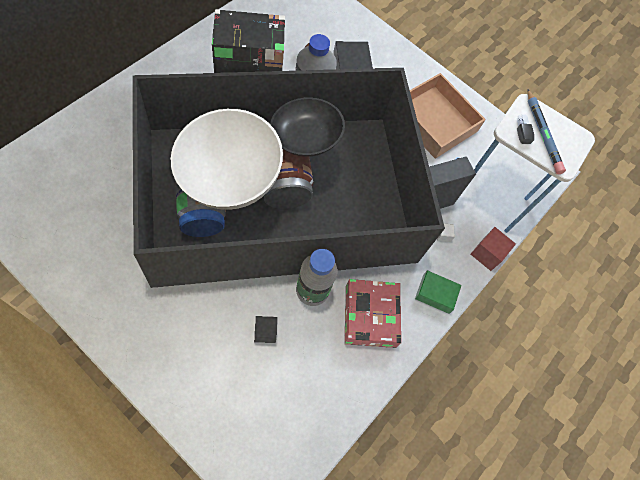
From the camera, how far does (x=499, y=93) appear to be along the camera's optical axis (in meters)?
1.840

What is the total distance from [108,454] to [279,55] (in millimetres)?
577

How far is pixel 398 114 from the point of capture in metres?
0.803

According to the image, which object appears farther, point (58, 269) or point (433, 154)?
point (433, 154)

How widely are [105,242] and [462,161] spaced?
512 millimetres

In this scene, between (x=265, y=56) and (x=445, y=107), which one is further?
(x=445, y=107)

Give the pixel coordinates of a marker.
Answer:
[546,134]

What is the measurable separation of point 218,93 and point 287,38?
236 millimetres

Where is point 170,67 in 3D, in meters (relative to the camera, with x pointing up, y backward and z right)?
(0.283, -0.878, -0.245)

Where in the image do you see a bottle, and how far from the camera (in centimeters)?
(316,277), 66.0 centimeters

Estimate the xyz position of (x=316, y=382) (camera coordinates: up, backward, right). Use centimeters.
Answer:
(-18.6, -70.1, -0.5)

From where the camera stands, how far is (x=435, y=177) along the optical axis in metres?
0.740

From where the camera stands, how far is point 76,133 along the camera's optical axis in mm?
808

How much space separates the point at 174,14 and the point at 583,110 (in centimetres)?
144.7

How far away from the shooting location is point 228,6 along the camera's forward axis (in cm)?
94.7

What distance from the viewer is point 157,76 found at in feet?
2.367

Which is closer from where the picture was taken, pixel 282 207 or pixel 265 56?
pixel 265 56

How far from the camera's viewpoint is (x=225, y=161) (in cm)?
73.7

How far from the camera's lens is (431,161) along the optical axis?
0.865 metres
